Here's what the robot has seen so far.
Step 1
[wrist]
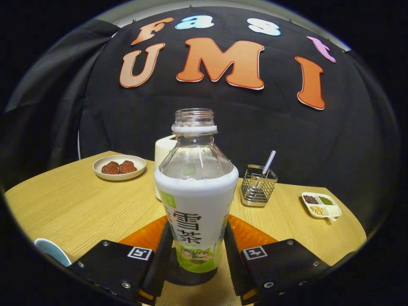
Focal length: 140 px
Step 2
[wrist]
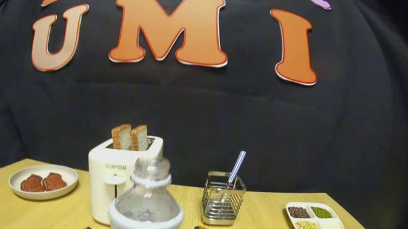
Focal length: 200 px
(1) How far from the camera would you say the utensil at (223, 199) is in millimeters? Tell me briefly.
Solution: Somewhere near 324 mm.
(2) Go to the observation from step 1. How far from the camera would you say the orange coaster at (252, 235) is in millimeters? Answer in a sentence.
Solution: The orange coaster at (252, 235) sits about 88 mm away.
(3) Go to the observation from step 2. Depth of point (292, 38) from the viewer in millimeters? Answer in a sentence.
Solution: Its depth is about 527 mm.
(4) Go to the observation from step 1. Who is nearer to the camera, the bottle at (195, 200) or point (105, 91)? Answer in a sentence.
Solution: That's the bottle at (195, 200).
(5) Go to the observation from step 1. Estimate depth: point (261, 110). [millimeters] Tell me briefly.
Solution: Maybe 431 mm.
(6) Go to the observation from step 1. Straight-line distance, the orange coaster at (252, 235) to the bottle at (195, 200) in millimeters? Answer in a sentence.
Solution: They're about 66 mm apart.
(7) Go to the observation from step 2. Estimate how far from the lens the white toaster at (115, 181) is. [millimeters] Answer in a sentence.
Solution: It's about 270 mm away.
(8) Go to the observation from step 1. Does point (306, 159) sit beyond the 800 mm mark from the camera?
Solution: no
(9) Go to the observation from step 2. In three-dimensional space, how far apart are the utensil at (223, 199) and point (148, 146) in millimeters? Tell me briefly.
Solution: approx 213 mm
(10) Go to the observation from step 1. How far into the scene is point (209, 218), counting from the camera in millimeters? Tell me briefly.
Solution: Somewhere near 83 mm.
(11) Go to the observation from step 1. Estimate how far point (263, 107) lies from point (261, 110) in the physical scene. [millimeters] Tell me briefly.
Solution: roughly 13 mm
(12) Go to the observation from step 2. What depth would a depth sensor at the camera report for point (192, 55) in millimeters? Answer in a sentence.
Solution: That's 518 mm.
